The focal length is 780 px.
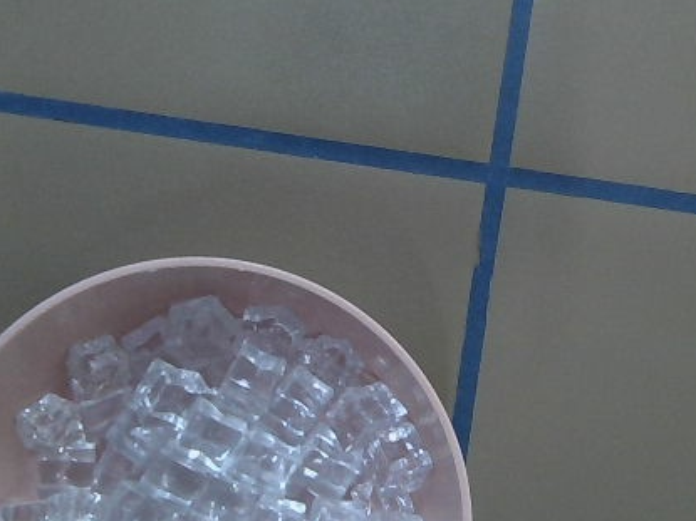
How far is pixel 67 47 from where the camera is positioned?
38.8 cm

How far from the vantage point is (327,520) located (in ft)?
1.042

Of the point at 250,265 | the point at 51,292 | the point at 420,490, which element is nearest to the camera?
the point at 250,265

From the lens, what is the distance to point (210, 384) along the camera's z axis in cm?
33.0

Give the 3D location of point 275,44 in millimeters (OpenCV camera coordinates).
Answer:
(-35, -106, 389)

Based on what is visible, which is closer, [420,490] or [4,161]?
[420,490]

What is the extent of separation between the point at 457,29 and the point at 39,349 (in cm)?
24.5

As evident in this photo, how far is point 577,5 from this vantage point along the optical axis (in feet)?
1.287

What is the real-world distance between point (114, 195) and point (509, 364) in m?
0.210

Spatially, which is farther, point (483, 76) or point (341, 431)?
point (483, 76)

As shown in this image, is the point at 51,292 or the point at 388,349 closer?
the point at 388,349

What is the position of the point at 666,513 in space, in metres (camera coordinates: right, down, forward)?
(0.160, 0.127, 0.378)

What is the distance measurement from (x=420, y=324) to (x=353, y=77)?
4.97 inches

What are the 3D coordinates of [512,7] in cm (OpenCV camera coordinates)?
(8.2, -12.6, 39.2)

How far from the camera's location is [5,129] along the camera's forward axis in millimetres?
385

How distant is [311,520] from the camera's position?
32.0 centimetres

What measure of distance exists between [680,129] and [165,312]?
267mm

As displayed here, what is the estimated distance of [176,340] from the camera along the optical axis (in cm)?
33.3

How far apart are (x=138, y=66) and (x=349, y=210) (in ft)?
0.407

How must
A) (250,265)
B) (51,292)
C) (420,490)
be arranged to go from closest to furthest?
(250,265)
(420,490)
(51,292)

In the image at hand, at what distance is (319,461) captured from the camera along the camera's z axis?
0.324 metres

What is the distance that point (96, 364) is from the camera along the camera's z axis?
330 mm

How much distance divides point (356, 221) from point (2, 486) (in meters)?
0.196
